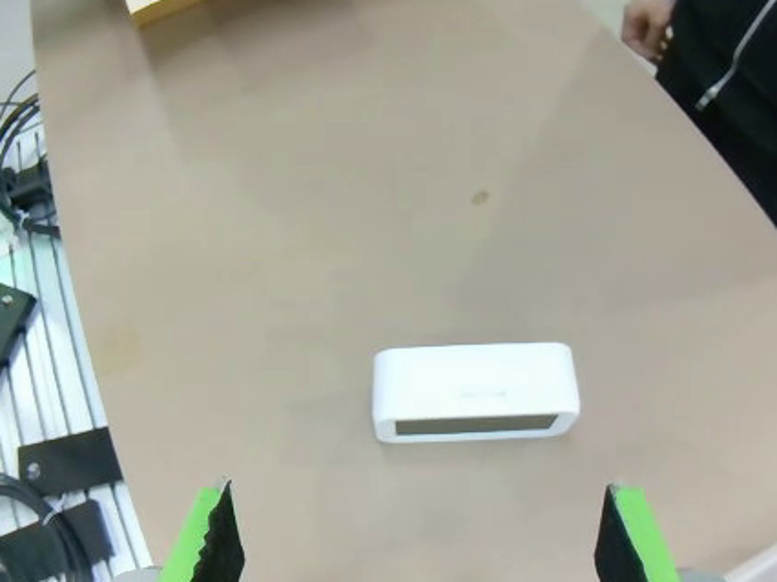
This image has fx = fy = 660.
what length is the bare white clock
13.3 cm
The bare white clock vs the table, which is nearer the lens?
the bare white clock
